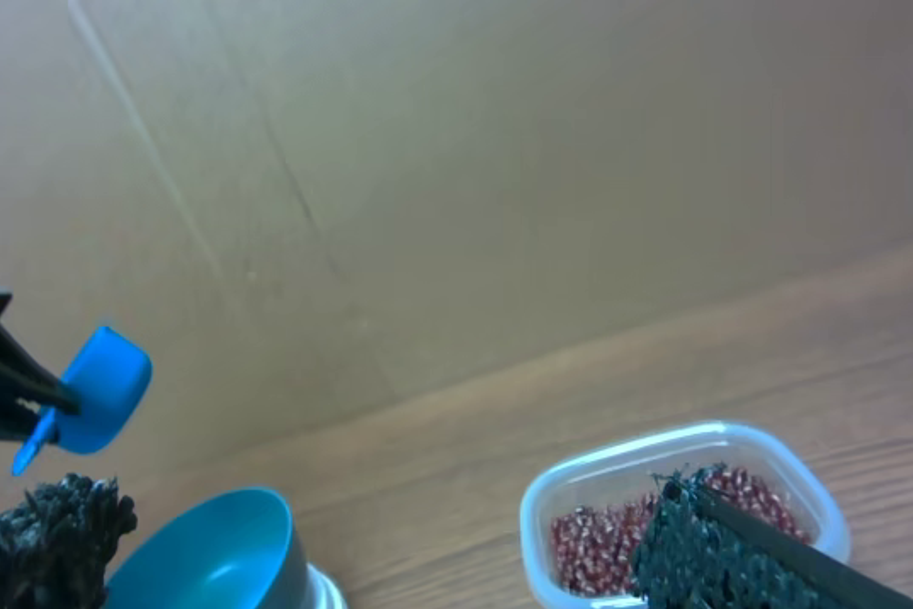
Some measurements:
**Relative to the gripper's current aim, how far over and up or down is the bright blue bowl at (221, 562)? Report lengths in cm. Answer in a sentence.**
Correction is 14.2 centimeters left and 31.5 centimeters down.

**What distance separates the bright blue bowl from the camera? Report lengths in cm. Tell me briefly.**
Roughly 45.9 centimeters.

